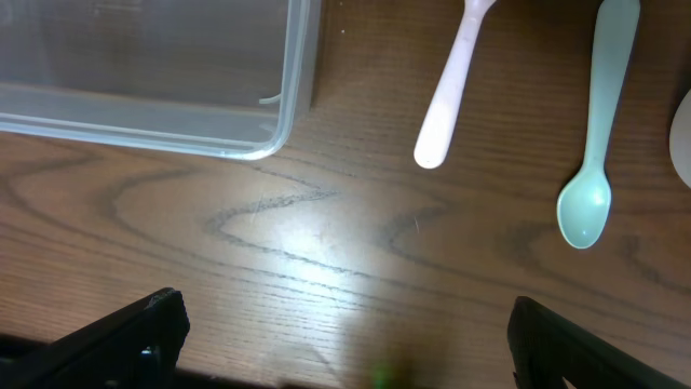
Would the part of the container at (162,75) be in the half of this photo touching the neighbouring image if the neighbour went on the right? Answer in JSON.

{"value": "no"}

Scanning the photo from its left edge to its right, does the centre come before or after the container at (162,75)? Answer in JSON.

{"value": "after"}

